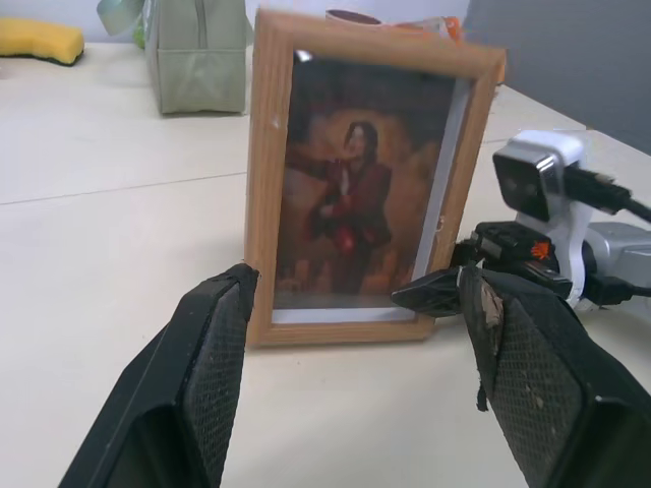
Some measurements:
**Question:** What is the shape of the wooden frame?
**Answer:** Rectangular.

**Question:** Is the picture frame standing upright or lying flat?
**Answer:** Upright, with a slight tilt.

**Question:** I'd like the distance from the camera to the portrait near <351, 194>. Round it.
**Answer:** About 23 cm.

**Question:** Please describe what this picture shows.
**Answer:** A framed picture of a person stands on a pale tabletop between dark gripper fingers, with another robotic gripper touching its right side and several household items in the background.

